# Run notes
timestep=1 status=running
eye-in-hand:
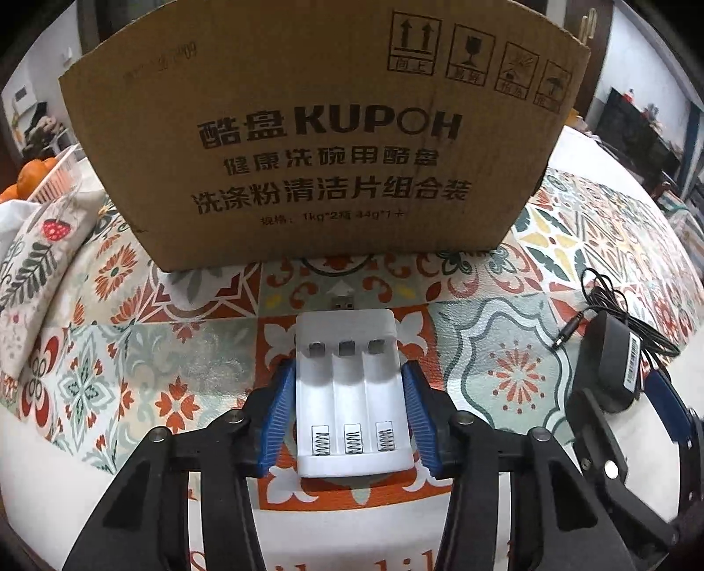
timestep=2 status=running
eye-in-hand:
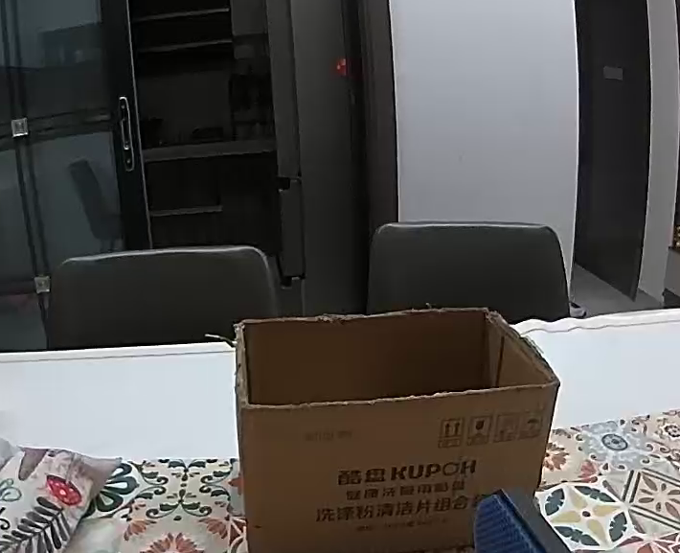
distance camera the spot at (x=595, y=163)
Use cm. 348.2
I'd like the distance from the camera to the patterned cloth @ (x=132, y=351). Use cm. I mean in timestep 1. 12.5
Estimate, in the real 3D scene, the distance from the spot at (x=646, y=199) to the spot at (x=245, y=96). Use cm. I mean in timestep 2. 238.6
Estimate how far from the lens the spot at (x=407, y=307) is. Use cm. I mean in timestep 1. 14.3
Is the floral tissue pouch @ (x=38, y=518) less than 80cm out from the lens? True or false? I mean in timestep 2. True.
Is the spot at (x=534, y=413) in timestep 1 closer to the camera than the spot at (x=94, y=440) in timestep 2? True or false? True.
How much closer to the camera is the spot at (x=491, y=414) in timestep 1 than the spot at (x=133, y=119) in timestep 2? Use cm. 145.9
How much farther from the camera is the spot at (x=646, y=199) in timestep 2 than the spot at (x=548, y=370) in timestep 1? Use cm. 279.8
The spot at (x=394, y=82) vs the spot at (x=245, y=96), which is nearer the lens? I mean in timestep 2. spot at (x=394, y=82)
